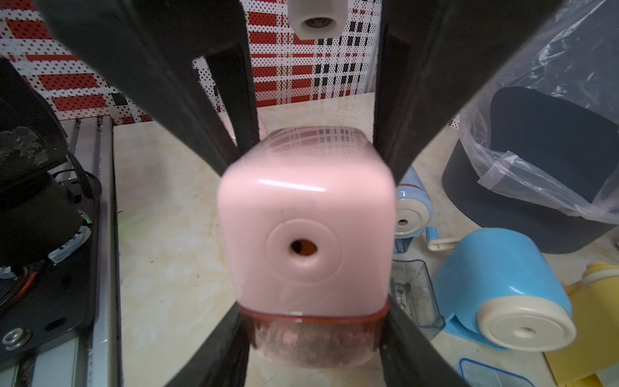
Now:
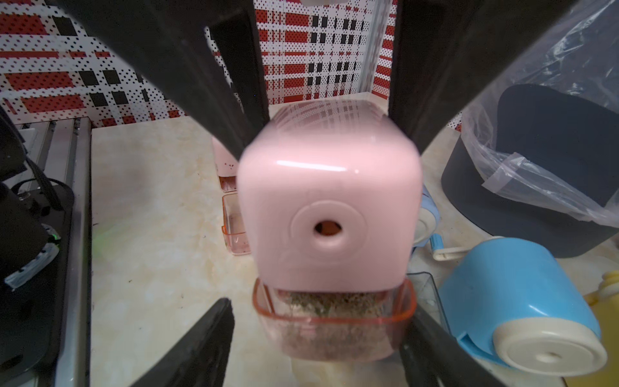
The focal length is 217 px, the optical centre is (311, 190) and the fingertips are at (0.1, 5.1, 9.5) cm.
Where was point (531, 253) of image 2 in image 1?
[514, 242]
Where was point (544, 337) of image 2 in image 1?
[520, 312]
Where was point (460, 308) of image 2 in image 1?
[450, 293]
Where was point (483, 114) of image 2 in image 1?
[478, 115]
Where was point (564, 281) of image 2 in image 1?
[541, 265]
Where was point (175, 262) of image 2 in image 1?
[191, 246]
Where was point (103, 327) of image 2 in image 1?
[130, 299]
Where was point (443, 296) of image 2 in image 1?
[435, 283]
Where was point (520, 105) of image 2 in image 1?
[511, 106]
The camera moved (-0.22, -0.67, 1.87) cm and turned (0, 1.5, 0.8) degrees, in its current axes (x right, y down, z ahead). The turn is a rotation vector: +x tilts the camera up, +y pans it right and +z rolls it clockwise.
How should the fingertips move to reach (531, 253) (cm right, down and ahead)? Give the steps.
In image 1: (514, 242)
Lens distortion: small
With the camera's turn undone = (514, 242) rotated by (0, -1.5, -0.8) degrees = (504, 238)
Shift in x = 504 - 531 = -27 px
Pixels from centre = 504 - 311 = 193 px
Depth = (focal length * move right - pixels from centre * move ahead) / shift = (217 * (-0.22) - 193 * 1.87) / (-27) = (-47.74 - 360.91) / (-27) = -408.65 / (-27) = 15.1 cm
Right of the camera: about 15.3 cm
Down from the camera: about 4.1 cm
Offset = (right, down, depth) - fingertips = (15.3, 4.1, 15.1) - (0.1, 5.1, 9.5) = (15.2, -1.0, 5.6) cm
Would the fingertips close on that exact spot? no
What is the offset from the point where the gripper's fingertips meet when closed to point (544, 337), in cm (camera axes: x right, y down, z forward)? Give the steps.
In image 1: (520, 312)
Lens distortion: small
With the camera's turn undone = (520, 312) rotated by (0, -1.5, -0.8) degrees = (511, 306)
Shift in x = 511 - 544 = -33 px
Pixels from centre = 511 - 311 = 200 px
Depth = (focal length * move right - pixels from centre * move ahead) / shift = (217 * (-0.22) - 200 * 1.87) / (-33) = (-47.74 - 374) / (-33) = -421.74 / (-33) = 12.8 cm
Right of the camera: about 13.7 cm
Down from the camera: about 8.1 cm
Offset = (right, down, depth) - fingertips = (13.7, 8.1, 12.8) - (0.1, 5.1, 9.5) = (13.6, 3.0, 3.3) cm
Would the fingertips close on that exact spot? no
